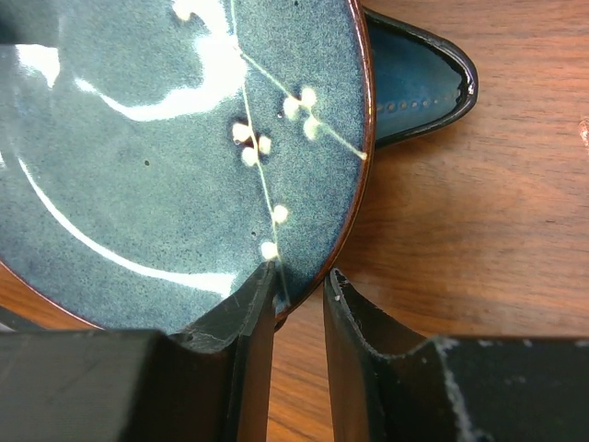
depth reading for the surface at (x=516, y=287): 6 inches
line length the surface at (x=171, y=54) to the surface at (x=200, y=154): 2 inches
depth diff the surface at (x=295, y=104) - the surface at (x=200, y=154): -1 inch
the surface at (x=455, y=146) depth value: 6 inches
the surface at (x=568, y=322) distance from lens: 6 inches
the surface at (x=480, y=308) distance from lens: 6 inches
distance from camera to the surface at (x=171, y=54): 6 inches
